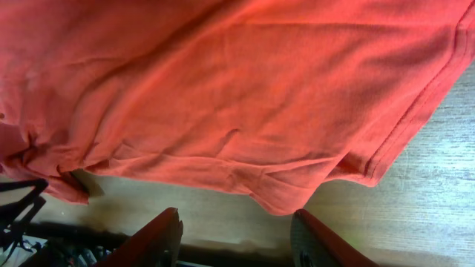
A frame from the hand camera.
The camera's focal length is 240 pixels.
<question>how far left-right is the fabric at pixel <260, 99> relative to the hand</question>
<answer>Right 2.0 cm.</answer>
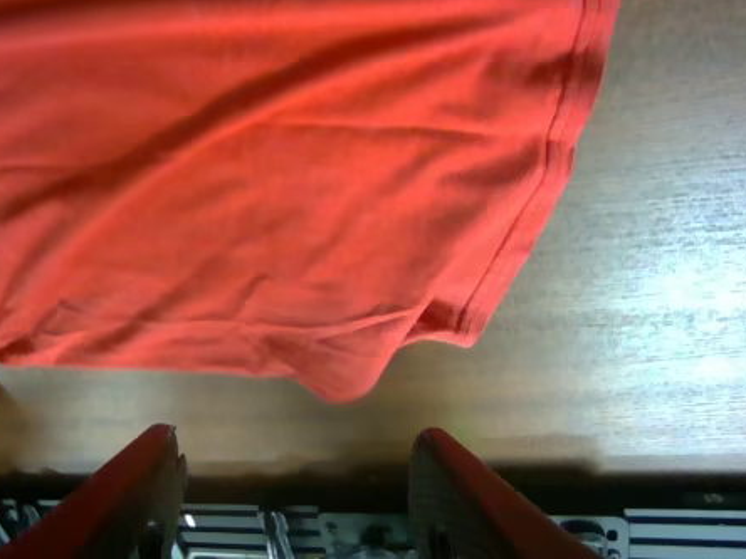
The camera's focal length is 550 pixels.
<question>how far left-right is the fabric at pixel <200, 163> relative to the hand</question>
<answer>Left 5.4 cm.</answer>
